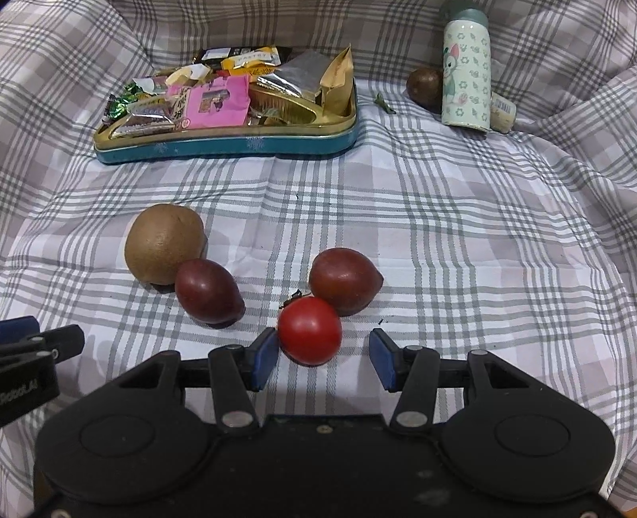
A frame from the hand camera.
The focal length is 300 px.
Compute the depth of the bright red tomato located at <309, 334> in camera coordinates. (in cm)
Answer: Approximately 14.7 centimetres.
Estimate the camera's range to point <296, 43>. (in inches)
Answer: Approximately 13.7 inches.
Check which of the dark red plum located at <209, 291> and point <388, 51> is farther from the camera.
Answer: Point <388, 51>.
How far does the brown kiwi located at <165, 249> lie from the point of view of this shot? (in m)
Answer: Approximately 0.159 metres.
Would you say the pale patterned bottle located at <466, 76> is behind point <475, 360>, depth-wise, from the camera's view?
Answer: Yes.
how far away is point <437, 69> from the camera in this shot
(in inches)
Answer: Approximately 13.8 inches.
